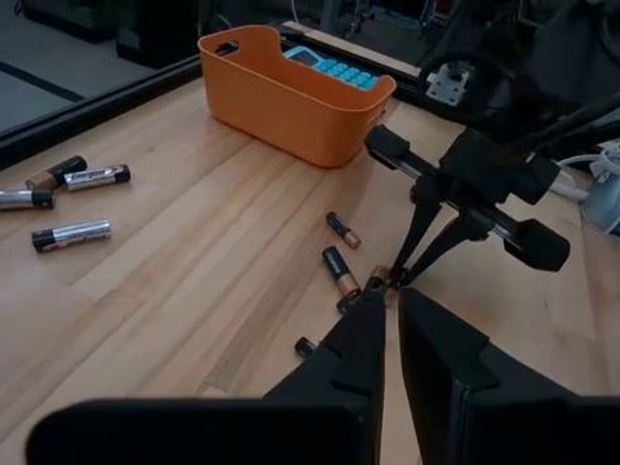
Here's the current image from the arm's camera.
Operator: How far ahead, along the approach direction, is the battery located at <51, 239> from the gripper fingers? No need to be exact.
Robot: About 0.18 m.
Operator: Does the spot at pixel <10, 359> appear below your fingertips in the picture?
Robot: Yes.
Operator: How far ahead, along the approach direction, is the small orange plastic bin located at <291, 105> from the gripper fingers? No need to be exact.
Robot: About 0.34 m.
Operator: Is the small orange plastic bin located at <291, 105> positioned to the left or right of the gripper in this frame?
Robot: Left.
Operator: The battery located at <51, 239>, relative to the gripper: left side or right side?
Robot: Left.
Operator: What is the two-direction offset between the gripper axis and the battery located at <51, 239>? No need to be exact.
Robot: Left: 0.22 m, down: 0.05 m.
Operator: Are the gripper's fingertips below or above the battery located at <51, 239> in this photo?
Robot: Below.
